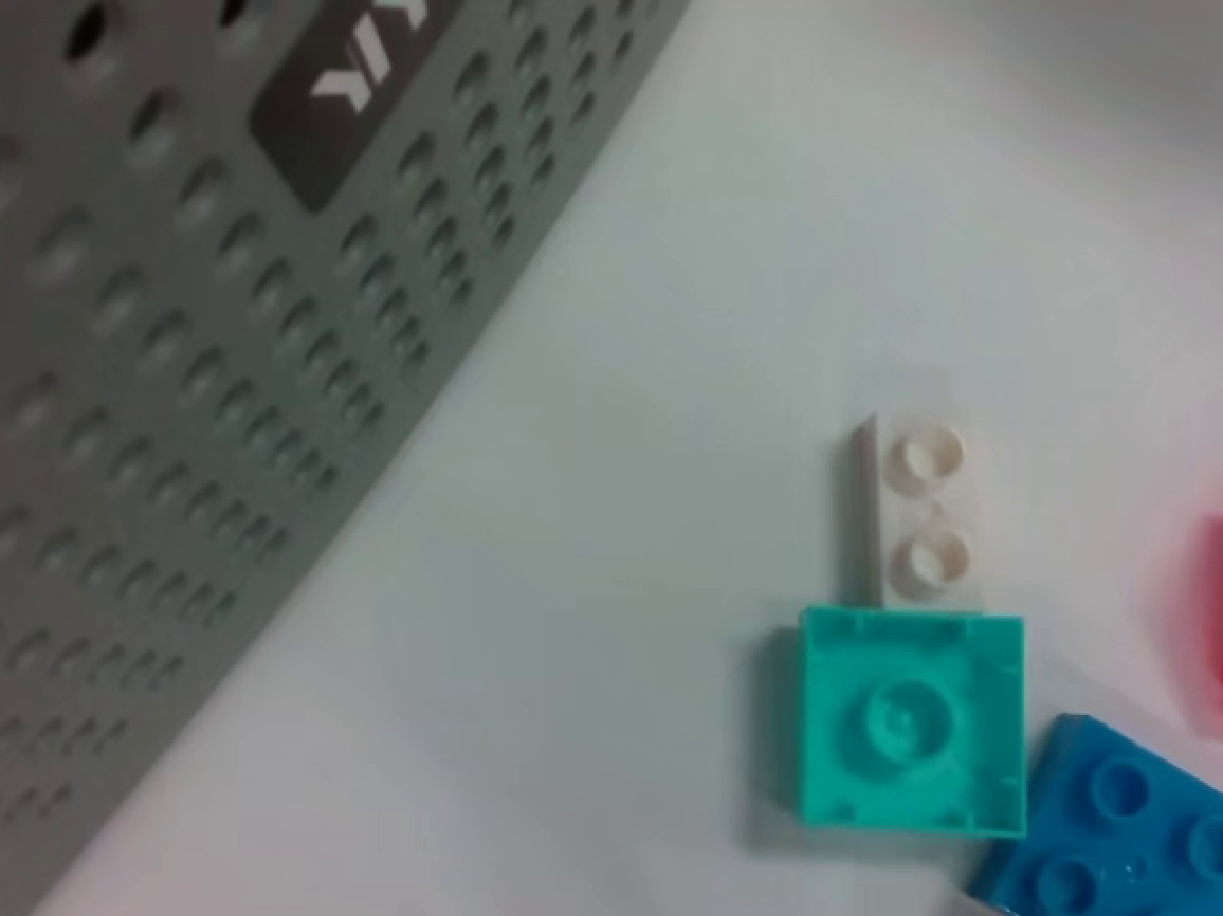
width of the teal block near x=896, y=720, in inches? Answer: 1.3 in wide.
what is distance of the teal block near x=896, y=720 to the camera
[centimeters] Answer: Depth: 19.4 cm.
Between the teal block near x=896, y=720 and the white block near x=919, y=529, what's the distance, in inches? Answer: 1.1 in
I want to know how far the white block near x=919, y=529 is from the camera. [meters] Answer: The camera is 0.196 m from the white block near x=919, y=529.
